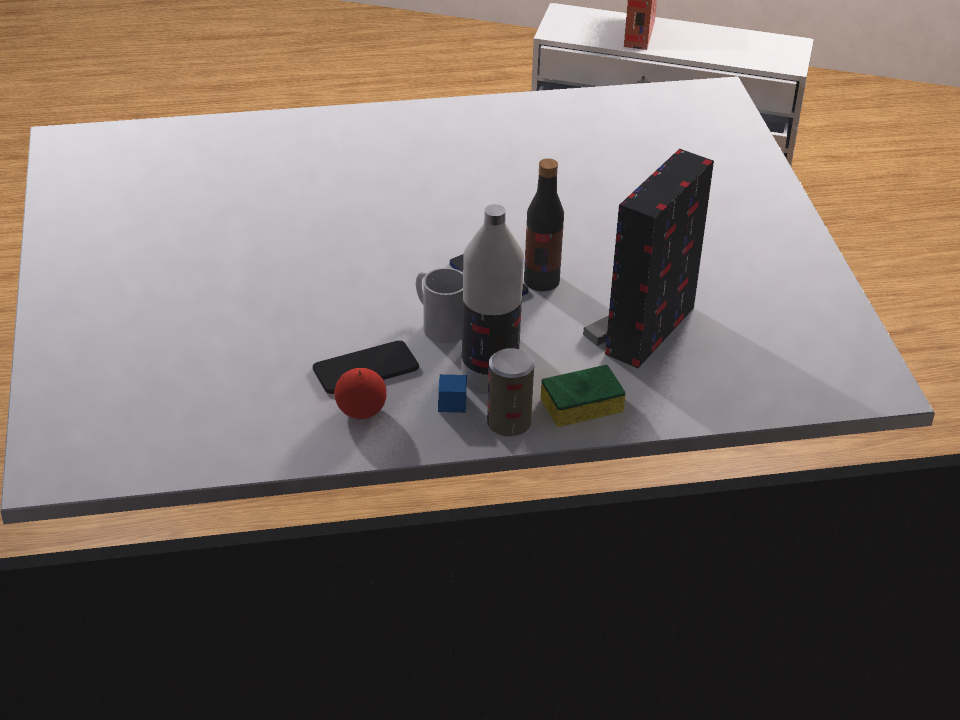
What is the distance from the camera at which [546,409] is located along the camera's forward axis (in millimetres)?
2407

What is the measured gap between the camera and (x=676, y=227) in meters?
2.391

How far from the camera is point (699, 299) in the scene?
2.624 m

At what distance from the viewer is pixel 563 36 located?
4.039 meters

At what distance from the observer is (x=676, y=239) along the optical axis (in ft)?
7.910

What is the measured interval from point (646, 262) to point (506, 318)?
224 millimetres

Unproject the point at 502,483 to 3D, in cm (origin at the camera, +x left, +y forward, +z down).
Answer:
(-5.0, 356.0, 27.7)

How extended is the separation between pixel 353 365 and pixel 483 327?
0.784ft

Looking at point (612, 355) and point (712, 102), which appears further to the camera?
point (712, 102)

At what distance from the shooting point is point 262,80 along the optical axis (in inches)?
192.59

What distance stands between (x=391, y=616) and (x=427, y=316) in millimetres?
653

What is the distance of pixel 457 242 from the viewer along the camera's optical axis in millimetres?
2732

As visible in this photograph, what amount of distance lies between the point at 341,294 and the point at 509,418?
0.437m

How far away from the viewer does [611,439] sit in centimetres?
235.9

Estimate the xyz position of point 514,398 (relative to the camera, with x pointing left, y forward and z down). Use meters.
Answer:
(-0.050, 2.305, 0.056)

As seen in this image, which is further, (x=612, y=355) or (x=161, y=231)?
(x=161, y=231)

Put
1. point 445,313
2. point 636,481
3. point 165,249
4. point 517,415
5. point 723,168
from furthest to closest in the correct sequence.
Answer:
point 636,481, point 723,168, point 165,249, point 445,313, point 517,415

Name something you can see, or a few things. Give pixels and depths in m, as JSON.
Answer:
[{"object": "mug", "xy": [441, 303], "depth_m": 2.472}, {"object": "block", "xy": [597, 331], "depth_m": 2.526}]
